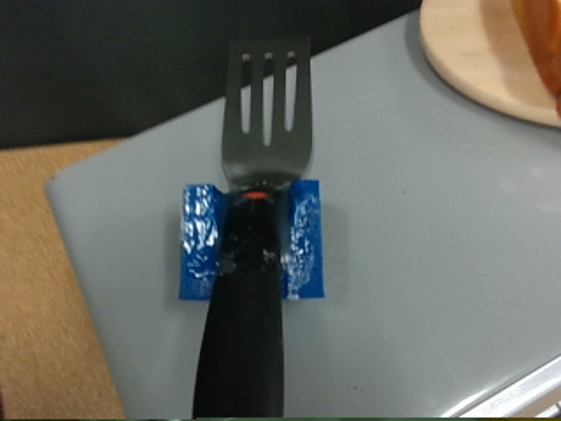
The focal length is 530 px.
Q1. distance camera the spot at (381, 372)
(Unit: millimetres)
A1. 205 mm

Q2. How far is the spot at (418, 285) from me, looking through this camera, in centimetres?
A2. 21.9 cm

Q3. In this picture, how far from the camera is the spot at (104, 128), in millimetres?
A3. 545 mm

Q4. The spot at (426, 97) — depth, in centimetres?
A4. 25.9 cm

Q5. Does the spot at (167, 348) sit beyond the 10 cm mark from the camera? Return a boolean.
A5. True

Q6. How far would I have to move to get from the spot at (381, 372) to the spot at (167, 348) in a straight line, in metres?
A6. 0.084 m

